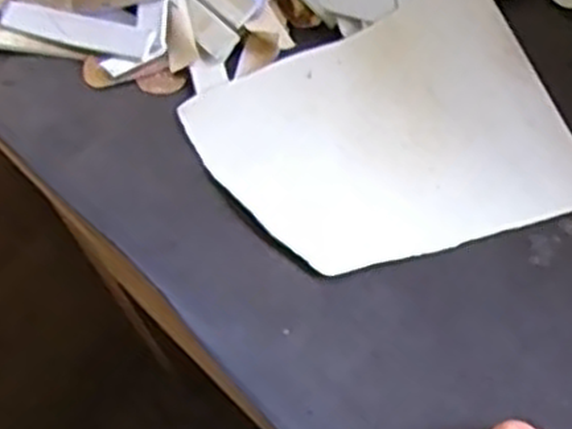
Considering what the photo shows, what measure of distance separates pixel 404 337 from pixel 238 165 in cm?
14.0

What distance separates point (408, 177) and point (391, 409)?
0.132 meters

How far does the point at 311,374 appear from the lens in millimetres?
395

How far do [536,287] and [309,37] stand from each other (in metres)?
0.222

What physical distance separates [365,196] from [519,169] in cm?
9.0

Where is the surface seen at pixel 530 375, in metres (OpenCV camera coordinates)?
(0.119, 0.079, 0.392)

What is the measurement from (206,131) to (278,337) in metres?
0.148

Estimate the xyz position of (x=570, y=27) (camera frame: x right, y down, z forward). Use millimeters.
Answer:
(186, -123, 518)

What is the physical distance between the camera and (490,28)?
488 mm

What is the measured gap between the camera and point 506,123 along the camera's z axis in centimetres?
46.6

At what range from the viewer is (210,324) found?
0.406m

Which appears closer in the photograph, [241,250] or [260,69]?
[241,250]

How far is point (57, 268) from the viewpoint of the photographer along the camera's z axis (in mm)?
781

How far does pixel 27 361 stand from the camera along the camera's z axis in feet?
2.701

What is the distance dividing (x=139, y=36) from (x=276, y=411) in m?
0.264

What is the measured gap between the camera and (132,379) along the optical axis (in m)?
0.921

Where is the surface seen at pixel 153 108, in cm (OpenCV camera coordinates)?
(-7.7, -6.4, 51.3)

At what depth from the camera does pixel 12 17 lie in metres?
0.563

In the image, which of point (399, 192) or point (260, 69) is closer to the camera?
point (399, 192)

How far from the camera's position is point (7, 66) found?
0.557 metres
